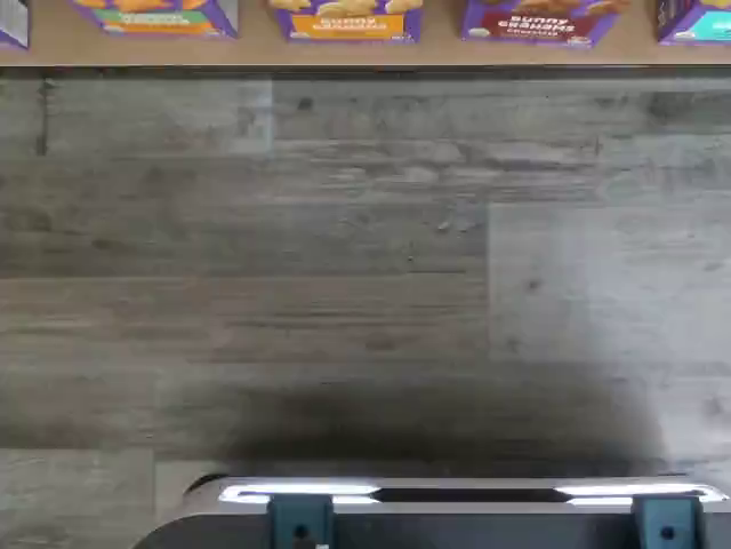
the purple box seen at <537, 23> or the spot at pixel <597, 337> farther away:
spot at pixel <597, 337>
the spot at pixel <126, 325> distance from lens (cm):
80.2
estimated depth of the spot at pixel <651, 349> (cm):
78.8
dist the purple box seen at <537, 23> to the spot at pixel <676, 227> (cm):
29.1
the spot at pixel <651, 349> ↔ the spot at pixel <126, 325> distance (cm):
60.4
